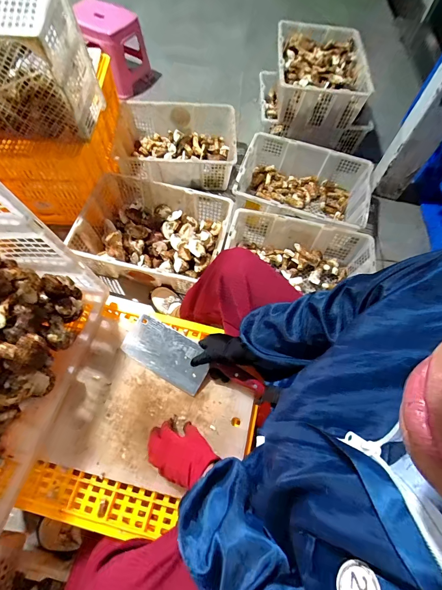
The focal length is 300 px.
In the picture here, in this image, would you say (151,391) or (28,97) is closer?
(151,391)

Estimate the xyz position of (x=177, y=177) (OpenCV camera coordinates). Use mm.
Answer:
(-166, -452, 1144)

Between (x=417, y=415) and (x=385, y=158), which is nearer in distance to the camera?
(x=417, y=415)

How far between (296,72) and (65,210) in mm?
979

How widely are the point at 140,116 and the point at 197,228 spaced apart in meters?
0.604

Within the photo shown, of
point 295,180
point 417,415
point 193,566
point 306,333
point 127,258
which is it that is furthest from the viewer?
point 295,180

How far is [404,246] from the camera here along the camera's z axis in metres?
1.182

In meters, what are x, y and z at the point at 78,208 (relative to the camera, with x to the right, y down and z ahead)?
(-0.507, -0.306, 1.057)

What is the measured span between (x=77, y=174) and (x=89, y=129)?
143 millimetres

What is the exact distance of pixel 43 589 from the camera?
672mm

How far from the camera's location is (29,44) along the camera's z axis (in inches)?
24.91

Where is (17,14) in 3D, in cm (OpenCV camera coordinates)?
(-42.6, -58.9, 62.4)

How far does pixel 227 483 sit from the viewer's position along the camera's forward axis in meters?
0.438

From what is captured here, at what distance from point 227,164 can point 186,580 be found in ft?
3.608

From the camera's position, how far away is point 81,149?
894mm

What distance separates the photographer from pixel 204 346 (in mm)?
595

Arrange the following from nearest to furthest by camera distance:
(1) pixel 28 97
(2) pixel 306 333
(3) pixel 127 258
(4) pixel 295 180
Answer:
(2) pixel 306 333 < (1) pixel 28 97 < (3) pixel 127 258 < (4) pixel 295 180

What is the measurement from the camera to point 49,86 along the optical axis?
72.6 centimetres

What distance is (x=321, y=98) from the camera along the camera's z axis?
3.319 feet

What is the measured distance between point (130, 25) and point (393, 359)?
1.653 m

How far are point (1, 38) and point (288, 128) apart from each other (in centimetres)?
93.0

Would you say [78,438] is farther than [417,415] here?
Yes

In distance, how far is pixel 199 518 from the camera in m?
0.406
